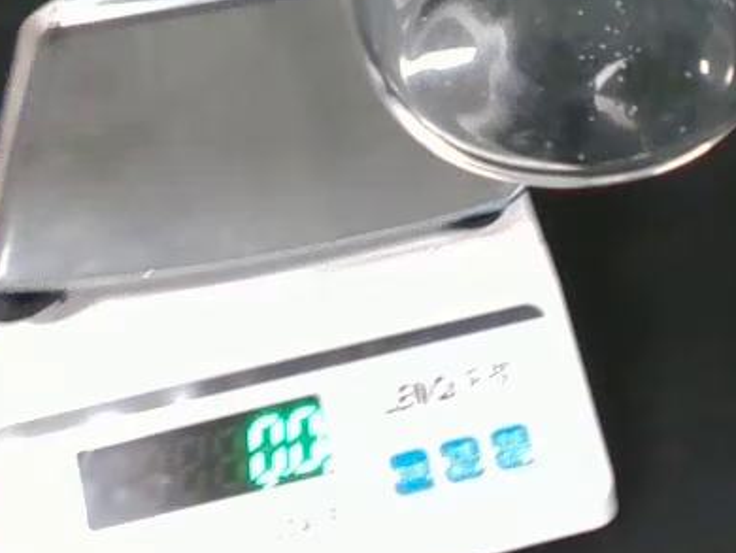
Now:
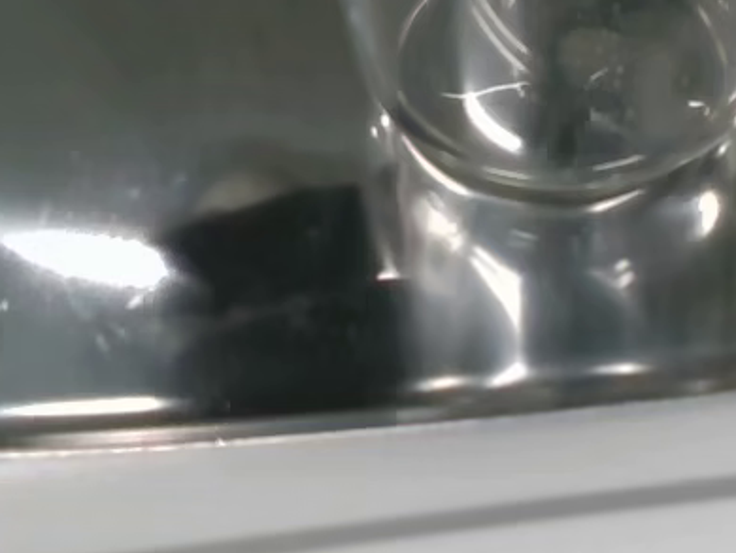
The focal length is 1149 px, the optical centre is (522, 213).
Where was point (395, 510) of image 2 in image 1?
[311, 284]
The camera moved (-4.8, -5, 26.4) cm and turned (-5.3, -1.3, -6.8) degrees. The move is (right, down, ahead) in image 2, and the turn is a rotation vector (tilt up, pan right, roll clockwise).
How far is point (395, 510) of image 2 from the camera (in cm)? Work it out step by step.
Match in image 1: (311, 284)
Lens distortion: small
Without the rotation = (311, 284) rotated by (5.3, 1.3, 6.8) degrees = (337, 154)
Parallax in y = 154 - 510 = -356 px
Pixels from centre = 154 - 213 = -59 px
Depth = (focal length · move down - pixels from centre · move ahead) / parallax = (1149 · (-5) - (-59) · 26.4) / (-356) = (-5745 - (-1557.6)) / (-356) = -4187.4 / (-356) = 11.8 cm
